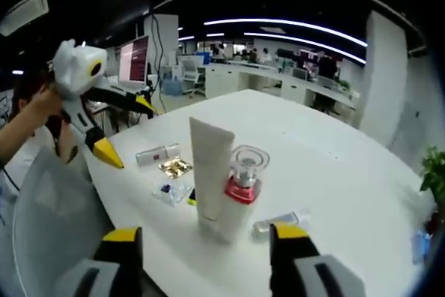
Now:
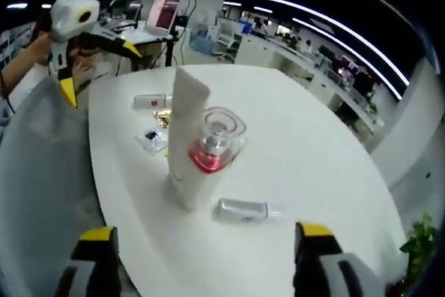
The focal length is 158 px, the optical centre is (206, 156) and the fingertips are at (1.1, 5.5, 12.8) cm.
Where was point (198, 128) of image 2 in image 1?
[230, 167]
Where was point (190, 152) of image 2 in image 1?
[226, 190]
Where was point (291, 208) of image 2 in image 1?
[316, 208]
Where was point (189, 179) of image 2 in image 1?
[228, 215]
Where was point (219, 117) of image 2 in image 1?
[246, 154]
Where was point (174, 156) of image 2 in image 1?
[204, 200]
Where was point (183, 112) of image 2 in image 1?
[207, 158]
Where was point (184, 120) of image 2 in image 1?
[211, 164]
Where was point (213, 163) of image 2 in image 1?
[248, 194]
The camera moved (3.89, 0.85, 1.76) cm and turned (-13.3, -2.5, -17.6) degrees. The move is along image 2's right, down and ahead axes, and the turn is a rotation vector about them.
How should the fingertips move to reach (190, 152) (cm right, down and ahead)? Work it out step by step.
Same point in image 1: (226, 190)
Lens distortion: small
Without the rotation = (226, 190) rotated by (13.3, 2.5, 17.6) degrees = (227, 159)
Parallax in x = 227 − 190 = 37 px
Pixels from centre = 227 − 206 = 21 px
Depth = (focal length × move right − pixels from centre × move ahead) ÷ parallax = (158 × 3.89 − 21 × 1.76) ÷ 37 = (614.62 − 36.96) ÷ 37 = 577.66 ÷ 37 = 15.6 cm
Right of the camera = (x − centre x) × depth ÷ focal length = (190 − 206) × 15.6 ÷ 158 = -1.6 cm
Down from the camera = (y − centre y) × depth ÷ focal length = (152 − 156) × 15.6 ÷ 158 = -0.4 cm
From the fingertips = (right, down, depth) − fingertips = (-1.6, -0.4, 15.6) − (1.1, 5.5, 12.8) = (-2.7, -5.9, 2.8) cm
Between the fingers? no
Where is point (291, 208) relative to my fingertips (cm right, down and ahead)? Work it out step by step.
Same point in image 1: (316, 208)
Lens distortion: too large to triangulate
Depth ≈ 27.4 cm
Right of the camera ≈ 17.2 cm
Down from the camera ≈ 10.6 cm
From the fingertips = (right, down, depth) − fingertips = (17.2, 10.6, 27.4) − (1.1, 5.5, 12.8) = (16.1, 5.1, 14.6) cm
Between the fingers? no
